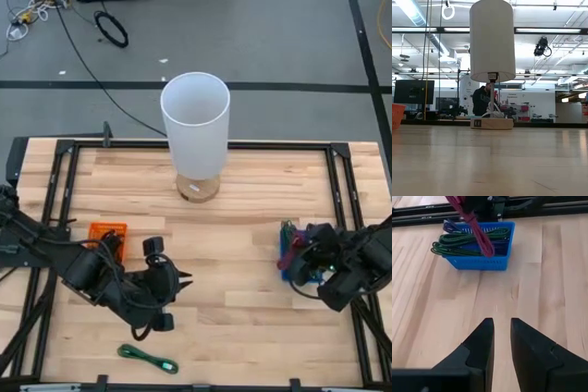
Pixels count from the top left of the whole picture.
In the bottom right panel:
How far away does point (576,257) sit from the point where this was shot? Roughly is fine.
Somewhere near 47 cm.
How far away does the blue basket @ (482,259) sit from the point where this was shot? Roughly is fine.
Somewhere near 45 cm.
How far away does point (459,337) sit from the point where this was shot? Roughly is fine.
Somewhere near 41 cm.
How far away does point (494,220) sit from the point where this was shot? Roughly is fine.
Somewhere near 57 cm.
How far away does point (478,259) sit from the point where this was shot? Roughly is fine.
Somewhere near 45 cm.
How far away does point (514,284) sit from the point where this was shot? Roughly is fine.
Somewhere near 46 cm.
